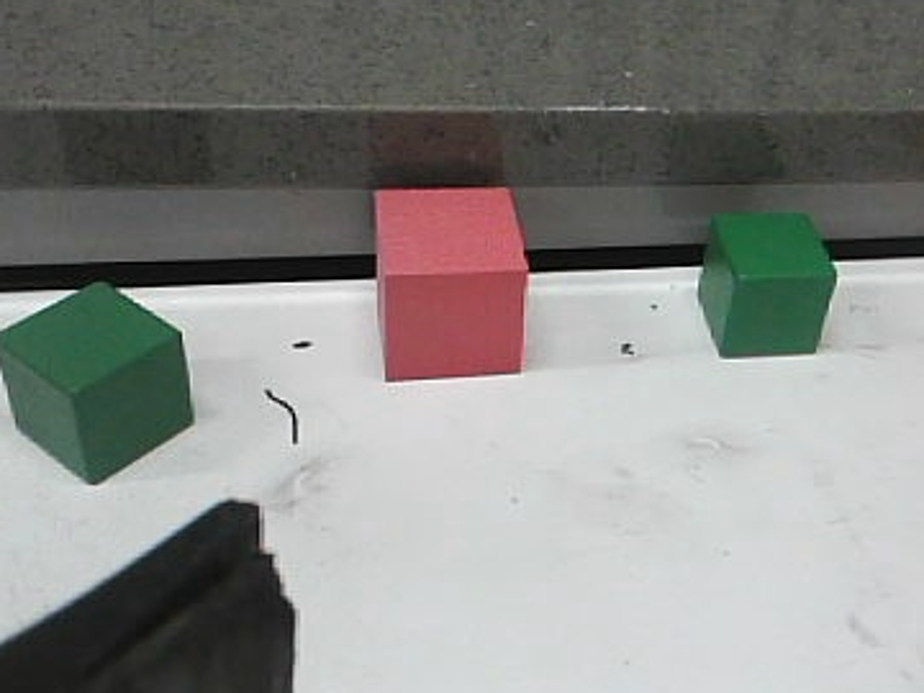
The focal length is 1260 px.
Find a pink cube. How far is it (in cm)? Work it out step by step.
Pixel: (453, 268)
Opposite edges: (449, 191), (455, 376)
Size in the image = √((455 − 449)² + (376 − 191)²) = 185 px
Physical size ≈ 8.1 cm
Depth = focal length × physical size ÷ size in the image = 1260 × 8.1 ÷ 185 = 55.2 cm
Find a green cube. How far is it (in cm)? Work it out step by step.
Pixel: (93, 365)
Opposite edges: (17, 423), (181, 338)
Size in the image = √((181 − 17)² + (423 − 338)²) = 185 px
Physical size ≈ 7.3 cm
Depth = focal length × physical size ÷ size in the image = 1260 × 7.3 ÷ 185 = 49.7 cm
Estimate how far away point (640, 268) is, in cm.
63.5
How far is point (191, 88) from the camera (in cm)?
53.5
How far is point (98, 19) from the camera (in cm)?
56.7
